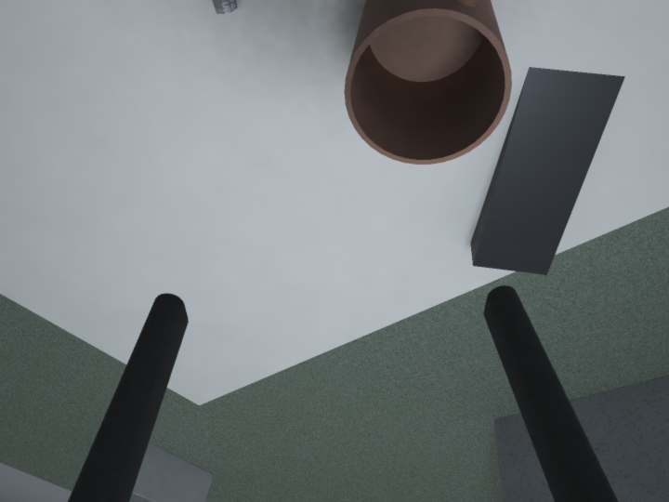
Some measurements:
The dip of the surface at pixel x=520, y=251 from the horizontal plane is 10 deg.
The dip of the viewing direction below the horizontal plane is 45 deg.
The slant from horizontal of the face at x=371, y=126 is 90 deg.
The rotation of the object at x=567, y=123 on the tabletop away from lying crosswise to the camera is 87 deg.
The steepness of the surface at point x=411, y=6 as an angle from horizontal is 89 deg.
